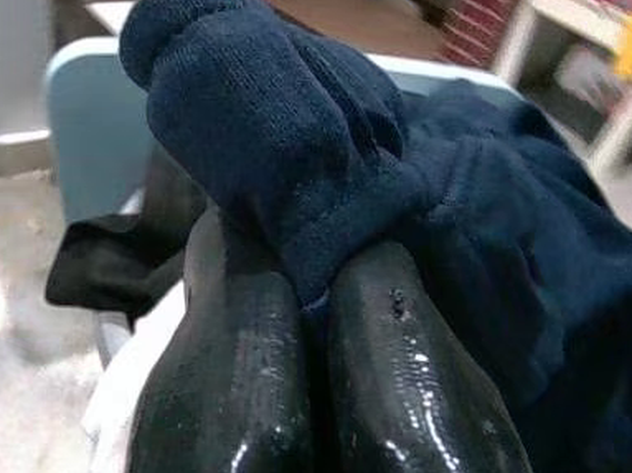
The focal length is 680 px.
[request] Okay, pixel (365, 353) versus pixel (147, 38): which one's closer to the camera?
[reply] Pixel (365, 353).
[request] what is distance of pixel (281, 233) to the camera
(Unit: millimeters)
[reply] 79 mm.
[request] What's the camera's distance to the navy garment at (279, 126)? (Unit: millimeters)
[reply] 80 mm.
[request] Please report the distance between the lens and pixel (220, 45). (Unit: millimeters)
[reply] 79 mm.
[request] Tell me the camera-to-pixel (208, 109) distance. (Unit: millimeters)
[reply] 80 mm.
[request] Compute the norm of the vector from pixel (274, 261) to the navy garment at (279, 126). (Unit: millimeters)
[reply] 16 mm.
